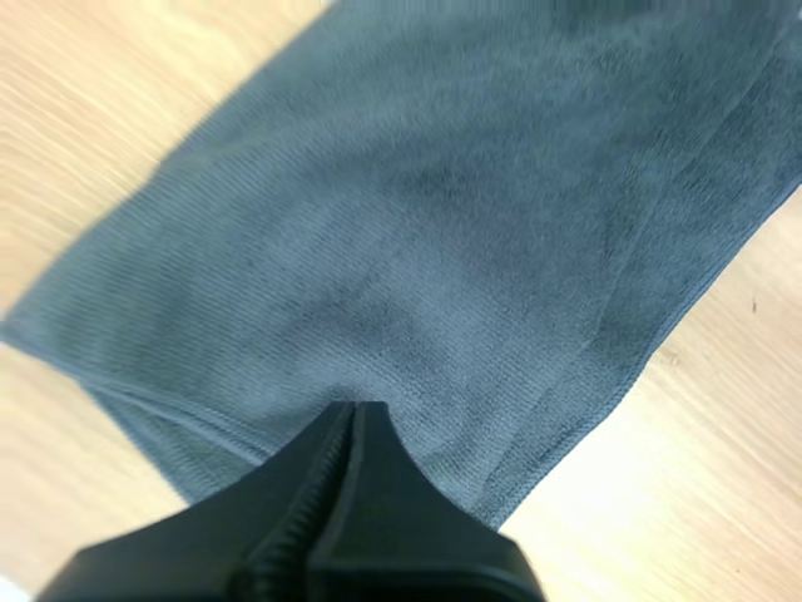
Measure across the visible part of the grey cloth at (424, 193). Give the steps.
True span ≈ 21.0 cm
Edge pixels: (282, 53), (624, 390)
Span in the image = √((624 - 282)² + (390 - 53)²) = 480 px
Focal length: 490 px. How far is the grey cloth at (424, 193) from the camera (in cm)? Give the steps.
Depth = focal length · true span / span in the image = 490 · 21.0 / 480 = 21.4 cm
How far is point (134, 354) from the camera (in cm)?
18.3
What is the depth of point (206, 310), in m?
0.188
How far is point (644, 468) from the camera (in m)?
0.221
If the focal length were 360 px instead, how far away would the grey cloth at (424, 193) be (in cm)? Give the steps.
Depth = focal length · true span / span in the image = 360 · 21.0 / 480 = 15.8 cm
